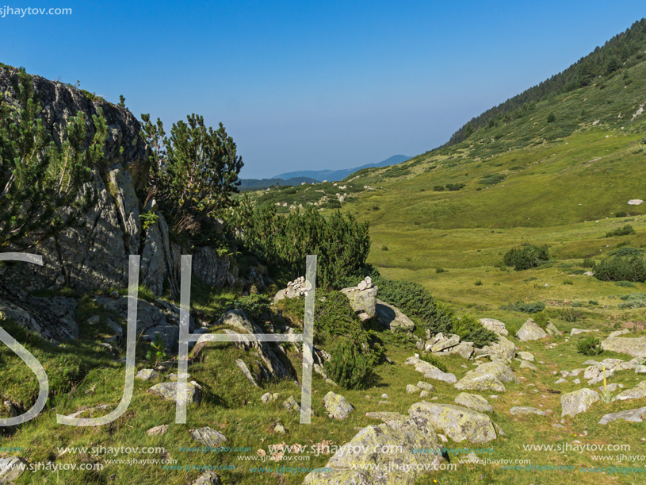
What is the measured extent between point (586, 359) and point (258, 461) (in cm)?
2162

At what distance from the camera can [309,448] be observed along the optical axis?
8.06m

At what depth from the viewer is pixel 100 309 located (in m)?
10.7

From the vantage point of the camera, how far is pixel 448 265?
199 feet

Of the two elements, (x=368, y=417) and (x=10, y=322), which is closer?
(x=10, y=322)

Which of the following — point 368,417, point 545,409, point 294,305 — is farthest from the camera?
point 294,305

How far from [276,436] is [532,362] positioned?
1953 centimetres

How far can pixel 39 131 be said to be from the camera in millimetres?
7666

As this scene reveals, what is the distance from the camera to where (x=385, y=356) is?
2011 centimetres

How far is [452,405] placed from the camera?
1150 cm

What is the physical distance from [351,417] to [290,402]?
7.44ft

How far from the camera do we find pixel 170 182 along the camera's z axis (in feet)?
63.0

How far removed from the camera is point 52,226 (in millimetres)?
8013

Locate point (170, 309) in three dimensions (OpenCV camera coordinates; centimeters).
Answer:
(-586, 257, 1282)

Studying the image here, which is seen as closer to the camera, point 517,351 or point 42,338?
point 42,338

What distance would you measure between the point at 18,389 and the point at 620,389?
19.5 m

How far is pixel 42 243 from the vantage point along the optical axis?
10.7 m

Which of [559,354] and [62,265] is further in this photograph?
[559,354]

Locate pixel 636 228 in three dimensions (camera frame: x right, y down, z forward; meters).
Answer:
(56.27, -2.53, 61.02)

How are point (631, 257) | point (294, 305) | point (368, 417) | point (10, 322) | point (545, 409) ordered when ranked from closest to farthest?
point (10, 322)
point (368, 417)
point (545, 409)
point (294, 305)
point (631, 257)

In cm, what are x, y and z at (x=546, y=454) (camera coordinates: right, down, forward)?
(647, 614, 980)

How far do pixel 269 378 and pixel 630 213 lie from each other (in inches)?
3979

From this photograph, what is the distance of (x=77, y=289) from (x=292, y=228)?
768 inches
